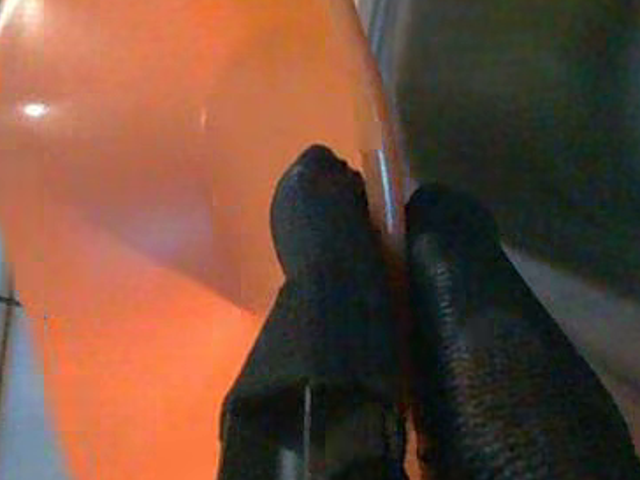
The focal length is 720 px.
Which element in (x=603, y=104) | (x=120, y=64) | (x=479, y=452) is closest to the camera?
(x=479, y=452)

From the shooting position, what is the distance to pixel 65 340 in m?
0.247

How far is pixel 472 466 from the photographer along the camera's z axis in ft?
0.203

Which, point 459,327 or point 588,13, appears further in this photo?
point 588,13

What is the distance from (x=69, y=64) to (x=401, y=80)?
0.210 meters

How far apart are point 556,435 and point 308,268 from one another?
0.097 ft

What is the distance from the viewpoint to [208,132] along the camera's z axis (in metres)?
0.220

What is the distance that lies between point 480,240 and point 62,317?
0.201 m

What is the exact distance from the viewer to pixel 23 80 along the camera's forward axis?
0.235 metres

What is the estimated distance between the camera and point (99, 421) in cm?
23.3

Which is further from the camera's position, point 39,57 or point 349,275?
point 39,57

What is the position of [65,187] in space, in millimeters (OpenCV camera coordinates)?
(-89, -18, 248)

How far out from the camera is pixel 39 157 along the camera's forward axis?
9.73 inches

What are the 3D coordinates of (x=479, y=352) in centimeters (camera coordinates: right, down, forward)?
(1.5, 1.0, 6.7)

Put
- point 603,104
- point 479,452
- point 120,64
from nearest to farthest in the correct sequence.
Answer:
point 479,452 < point 120,64 < point 603,104

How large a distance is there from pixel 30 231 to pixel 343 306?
0.689 feet

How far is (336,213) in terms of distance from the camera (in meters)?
0.086

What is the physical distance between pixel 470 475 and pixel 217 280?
0.593 feet

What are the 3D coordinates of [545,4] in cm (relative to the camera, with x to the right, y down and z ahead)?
(13.2, -13.7, 40.4)

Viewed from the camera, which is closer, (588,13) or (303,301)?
(303,301)

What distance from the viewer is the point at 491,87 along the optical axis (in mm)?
393

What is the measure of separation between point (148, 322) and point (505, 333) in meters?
0.192

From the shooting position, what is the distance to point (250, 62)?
18.4 centimetres
